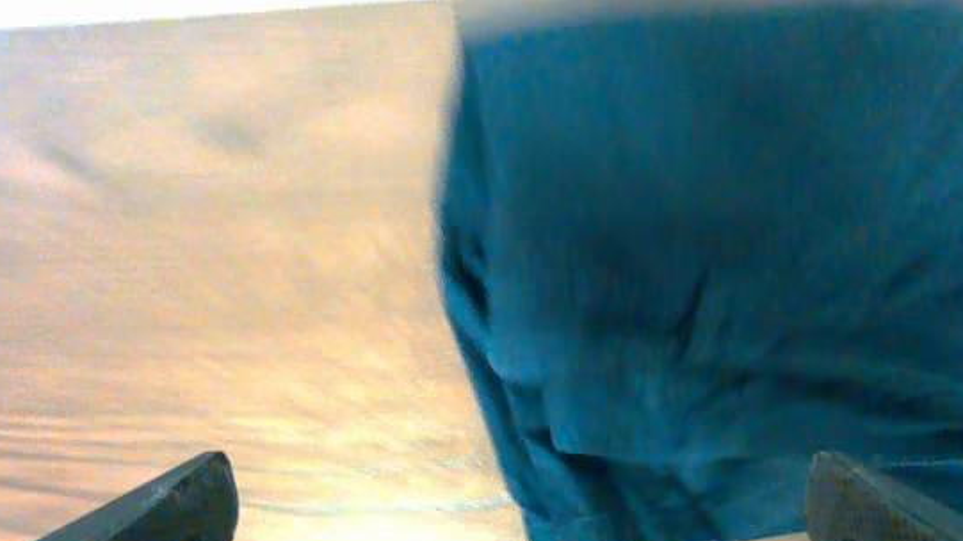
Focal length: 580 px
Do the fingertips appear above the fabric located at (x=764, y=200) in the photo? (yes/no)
No.
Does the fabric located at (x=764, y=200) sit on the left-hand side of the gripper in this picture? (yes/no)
No.
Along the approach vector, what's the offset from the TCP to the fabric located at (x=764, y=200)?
16.4 centimeters or so.
